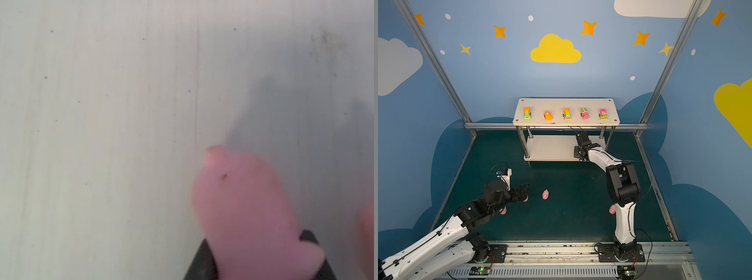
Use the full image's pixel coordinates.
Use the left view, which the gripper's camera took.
What is the depth value of pixel column 298, row 213? Use cm. A rough figure will do. Tell me briefly. -> Pixel column 298, row 213 sits 10 centimetres from the camera.
What is the depth value of pixel column 341, row 8? Use cm. A rough figure will do. Tell me briefly. -> Pixel column 341, row 8 sits 10 centimetres from the camera.
What is the depth value of pixel column 124, row 136? Use cm. A rough figure will do. Tell me briefly. -> Pixel column 124, row 136 sits 12 centimetres from the camera.
What is the depth value of pixel column 83, row 58? Use cm. A rough figure will do. Tell me briefly. -> Pixel column 83, row 58 sits 12 centimetres from the camera.
What is the depth value of pixel column 219, row 90? Use cm. A rough figure will do. Tell me briefly. -> Pixel column 219, row 90 sits 11 centimetres from the camera.
